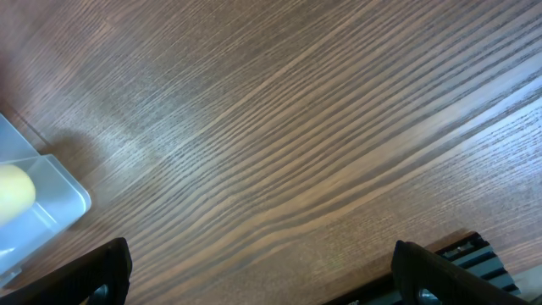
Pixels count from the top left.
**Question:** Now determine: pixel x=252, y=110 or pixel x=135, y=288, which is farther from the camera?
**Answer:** Between pixel x=252, y=110 and pixel x=135, y=288, the object deeper in the scene is pixel x=135, y=288.

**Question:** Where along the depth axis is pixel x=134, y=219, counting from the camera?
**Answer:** The camera's distance to pixel x=134, y=219 comes out to 305 mm.

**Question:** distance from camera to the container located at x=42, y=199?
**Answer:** The container located at x=42, y=199 appears at a camera distance of 312 mm.

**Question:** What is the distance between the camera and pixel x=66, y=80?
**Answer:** Pixel x=66, y=80 sits 272 mm from the camera.

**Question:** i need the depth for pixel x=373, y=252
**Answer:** The camera sees pixel x=373, y=252 at a depth of 274 mm.

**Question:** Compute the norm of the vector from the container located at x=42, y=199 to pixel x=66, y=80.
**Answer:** The straight-line distance between the container located at x=42, y=199 and pixel x=66, y=80 is 144 mm.

